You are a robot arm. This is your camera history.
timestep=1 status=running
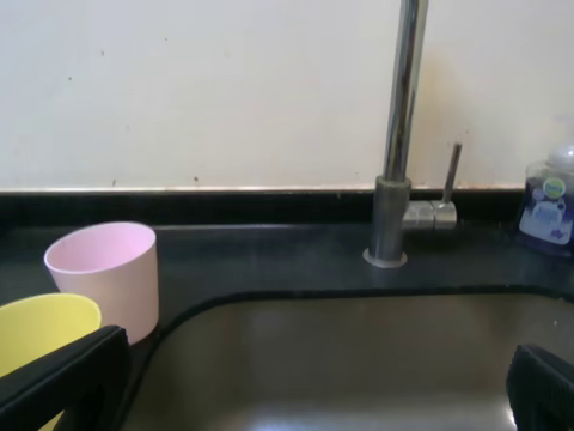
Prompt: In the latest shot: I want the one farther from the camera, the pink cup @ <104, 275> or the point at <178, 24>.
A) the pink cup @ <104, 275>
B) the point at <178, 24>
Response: B

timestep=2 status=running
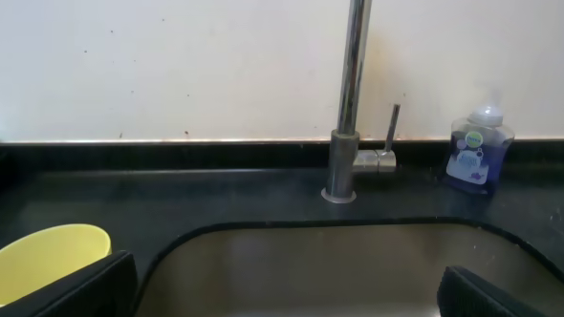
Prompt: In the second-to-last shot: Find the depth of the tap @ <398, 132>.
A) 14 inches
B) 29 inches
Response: A

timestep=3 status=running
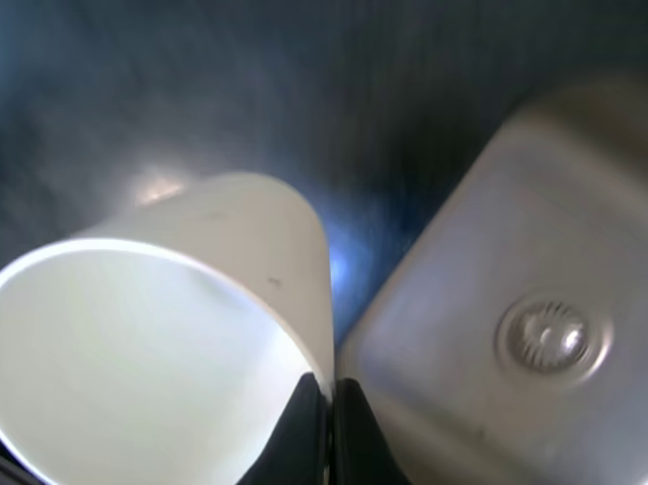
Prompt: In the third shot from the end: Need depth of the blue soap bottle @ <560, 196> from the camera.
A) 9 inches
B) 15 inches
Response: B

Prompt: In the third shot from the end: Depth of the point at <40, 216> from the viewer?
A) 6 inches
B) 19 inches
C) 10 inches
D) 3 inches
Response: B

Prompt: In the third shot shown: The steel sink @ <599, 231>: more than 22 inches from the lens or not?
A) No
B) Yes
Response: A

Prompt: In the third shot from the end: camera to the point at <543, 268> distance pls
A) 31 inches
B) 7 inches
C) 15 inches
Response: C

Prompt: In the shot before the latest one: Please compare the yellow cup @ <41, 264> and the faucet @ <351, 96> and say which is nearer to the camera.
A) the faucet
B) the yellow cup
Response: B

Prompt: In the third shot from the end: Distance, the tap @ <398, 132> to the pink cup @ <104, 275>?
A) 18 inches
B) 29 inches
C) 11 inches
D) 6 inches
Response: C

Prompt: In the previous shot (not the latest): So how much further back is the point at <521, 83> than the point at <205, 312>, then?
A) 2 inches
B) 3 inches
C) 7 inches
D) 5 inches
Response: C

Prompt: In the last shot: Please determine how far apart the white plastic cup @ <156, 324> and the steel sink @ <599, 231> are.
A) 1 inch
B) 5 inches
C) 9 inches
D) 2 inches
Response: C

